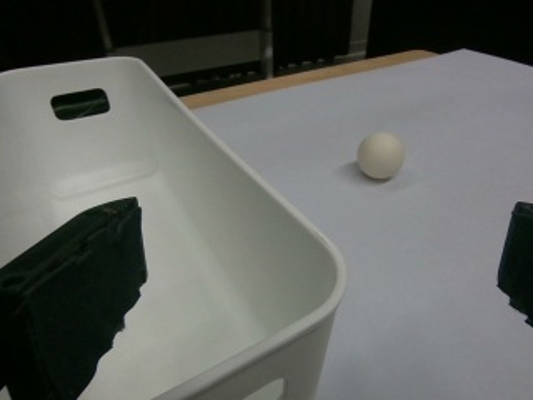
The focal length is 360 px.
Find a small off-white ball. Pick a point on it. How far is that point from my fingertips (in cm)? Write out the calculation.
Where the fingertips would meet: pixel (319, 224), depth ≈ 11.4 cm
Small off-white ball: pixel (382, 152), depth ≈ 29.8 cm
Forward = object depth - fingertip depth = 29.8 - 11.4 = 18.4 cm
Right of the fingertips ≈ 6.8 cm
Down from the fingertips ≈ -4.7 cm
Total distance = √(forward² + right² + down²) = √(18.4² + 6.8² + (-4.7)²) = 20.2 cm
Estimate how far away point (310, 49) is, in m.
2.521
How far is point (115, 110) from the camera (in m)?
0.297
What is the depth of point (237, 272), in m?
0.203
